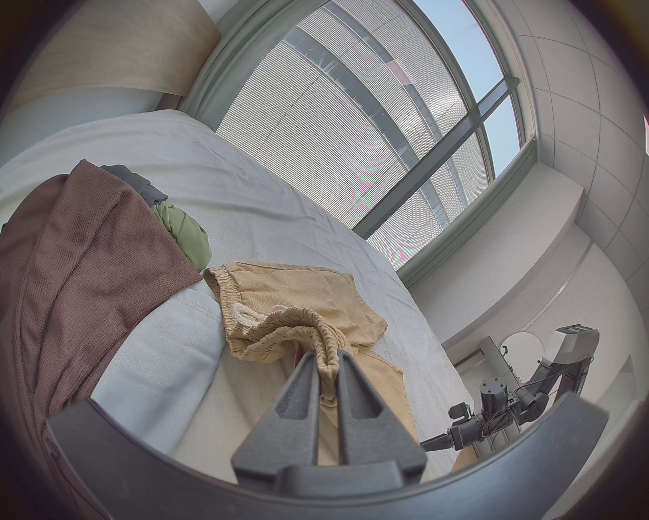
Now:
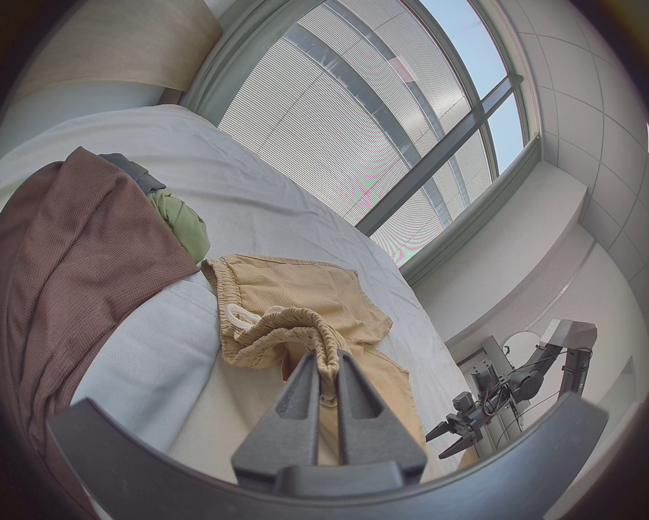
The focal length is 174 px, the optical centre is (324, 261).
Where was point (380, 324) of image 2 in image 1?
[375, 326]
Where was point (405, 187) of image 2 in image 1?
[401, 190]
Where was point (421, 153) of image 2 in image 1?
[418, 156]
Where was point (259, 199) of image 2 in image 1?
[257, 206]
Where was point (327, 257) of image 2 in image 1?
[323, 261]
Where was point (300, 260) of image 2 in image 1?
[297, 266]
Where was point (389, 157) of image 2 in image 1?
[387, 160]
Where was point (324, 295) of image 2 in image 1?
[320, 299]
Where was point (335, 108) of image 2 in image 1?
[332, 113]
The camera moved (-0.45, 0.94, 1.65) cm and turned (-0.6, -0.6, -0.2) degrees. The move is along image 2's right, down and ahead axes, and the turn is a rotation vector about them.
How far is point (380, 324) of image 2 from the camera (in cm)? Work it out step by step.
In image 1: (375, 326)
Lens distortion: small
Without the rotation = (375, 326) rotated by (0.6, 0.6, 0.2) degrees = (377, 324)
Disparity in x = 377 − 380 = -3 px, too small to triangulate
Depth by eye ≈ 45.4 cm
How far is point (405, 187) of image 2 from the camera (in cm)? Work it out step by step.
In image 1: (401, 190)
Lens distortion: too large to triangulate
Depth by eye ≈ 126.9 cm
